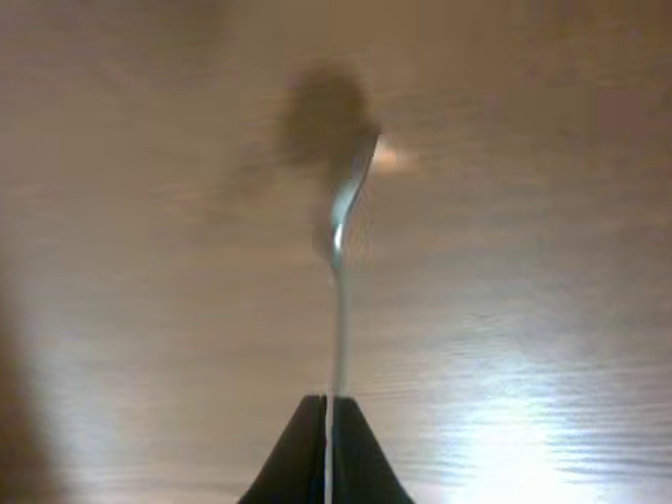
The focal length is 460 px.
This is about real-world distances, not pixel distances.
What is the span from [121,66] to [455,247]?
0.172 meters

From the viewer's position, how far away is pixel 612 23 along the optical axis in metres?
0.182

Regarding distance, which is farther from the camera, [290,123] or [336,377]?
[336,377]

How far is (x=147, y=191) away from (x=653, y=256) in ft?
0.762

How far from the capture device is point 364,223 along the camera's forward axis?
209 millimetres

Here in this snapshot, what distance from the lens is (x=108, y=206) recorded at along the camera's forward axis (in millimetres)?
216

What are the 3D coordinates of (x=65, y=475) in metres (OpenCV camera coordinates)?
(-0.156, 0.129, 0.257)

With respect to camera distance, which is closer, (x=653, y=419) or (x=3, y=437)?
(x=653, y=419)

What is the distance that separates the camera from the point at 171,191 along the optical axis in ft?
0.696

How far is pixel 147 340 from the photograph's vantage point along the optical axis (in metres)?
0.232

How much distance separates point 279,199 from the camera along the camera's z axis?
0.209 meters

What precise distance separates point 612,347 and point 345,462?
0.646ft

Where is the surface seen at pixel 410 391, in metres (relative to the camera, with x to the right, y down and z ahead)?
(0.037, 0.069, 0.227)

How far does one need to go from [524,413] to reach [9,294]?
270 millimetres

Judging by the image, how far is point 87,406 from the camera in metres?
0.244

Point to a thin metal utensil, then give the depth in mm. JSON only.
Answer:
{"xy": [339, 266], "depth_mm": 215}

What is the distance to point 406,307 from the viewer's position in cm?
21.7

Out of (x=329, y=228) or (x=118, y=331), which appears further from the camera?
(x=118, y=331)
